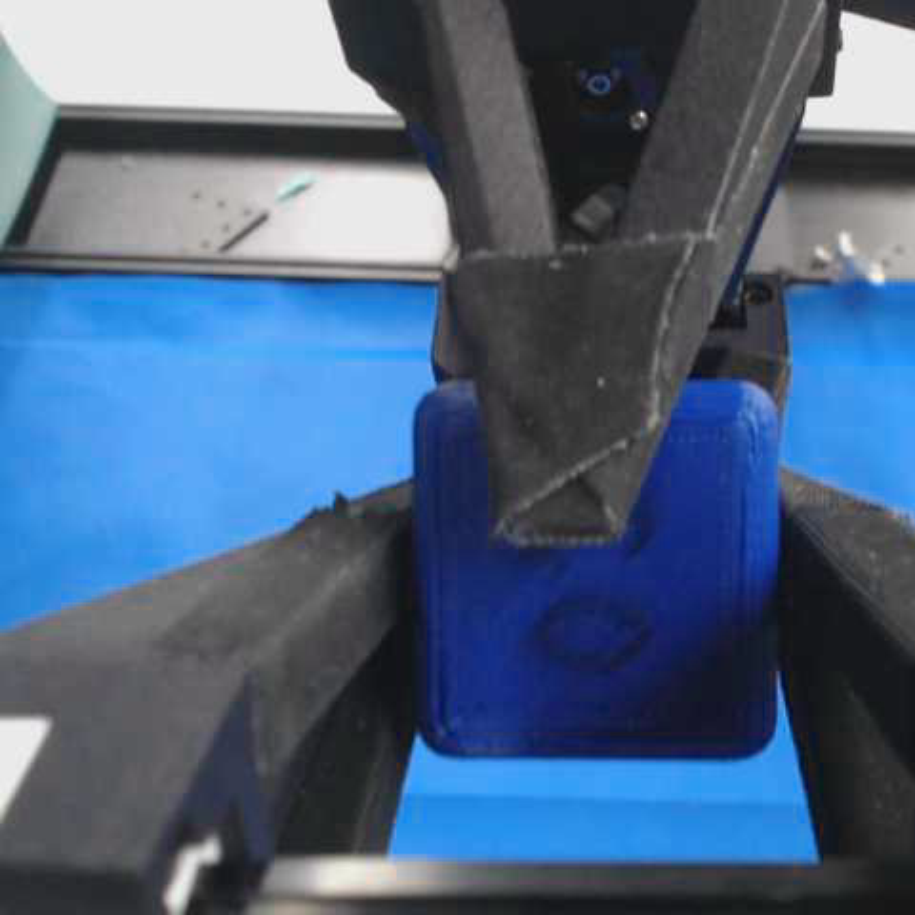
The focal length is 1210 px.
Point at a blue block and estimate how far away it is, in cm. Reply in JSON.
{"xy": [595, 630], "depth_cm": 13.7}
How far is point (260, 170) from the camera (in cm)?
78.9
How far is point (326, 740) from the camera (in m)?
0.128
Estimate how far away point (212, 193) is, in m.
0.770
